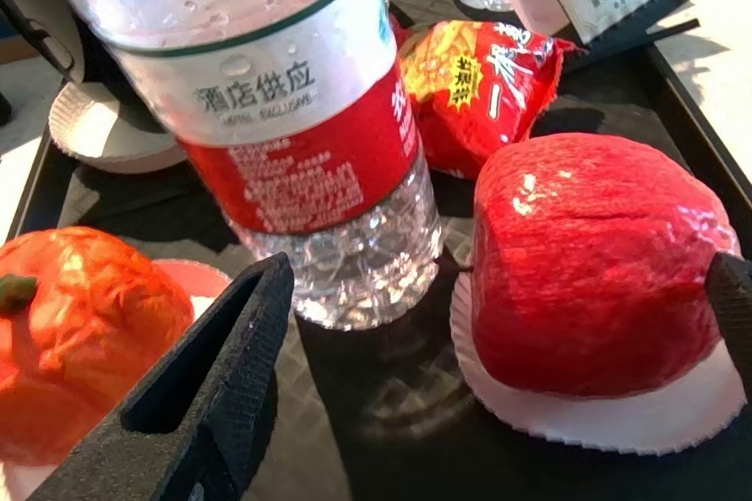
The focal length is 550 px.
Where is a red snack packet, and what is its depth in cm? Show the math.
Pixel: (478, 66)
Endpoints: (450, 172), (494, 23)
Size in pixels = sqrt((494 - 450)^2 + (172 - 23)^2) = 155 px
Physical size ≈ 6.5 cm
Distance = focal length * physical size / size in pixels = 550 * 6.5 / 155 = 23.1 cm
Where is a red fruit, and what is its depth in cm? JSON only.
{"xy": [602, 226], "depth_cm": 13.4}
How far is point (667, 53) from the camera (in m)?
0.283
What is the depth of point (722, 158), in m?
0.222
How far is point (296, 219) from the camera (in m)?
0.152
